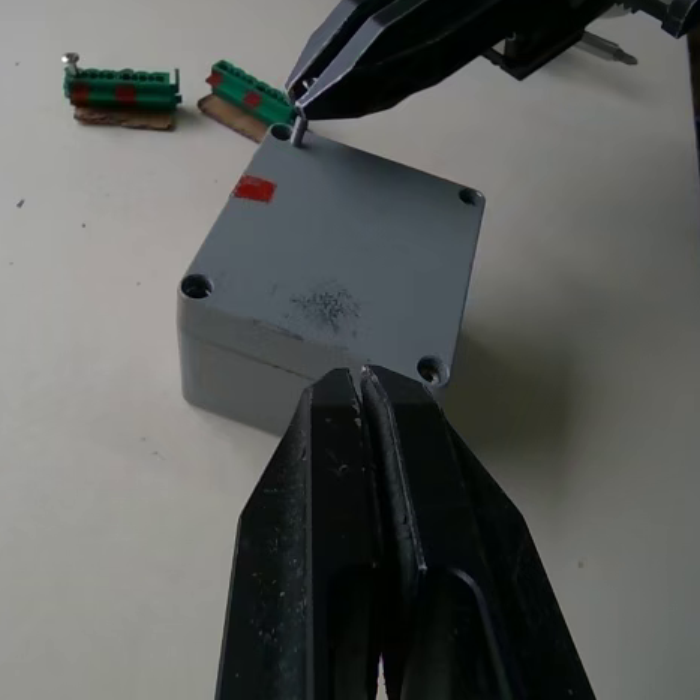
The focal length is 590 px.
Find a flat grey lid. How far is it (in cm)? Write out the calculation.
Position in the image: (332, 251)
Edge pixels: (224, 210), (464, 294)
Span in the image = √((464 − 224)² + (294 − 210)²) = 254 px
Actual span ≈ 7.1 cm
Distance = focal length × actual span / span in the image = 590 × 7.1 / 254 = 16.5 cm
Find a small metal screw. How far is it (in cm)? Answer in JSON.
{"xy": [297, 128], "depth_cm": 18.1}
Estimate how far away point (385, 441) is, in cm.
7.3
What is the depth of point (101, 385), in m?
0.19
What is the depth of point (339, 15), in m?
0.17
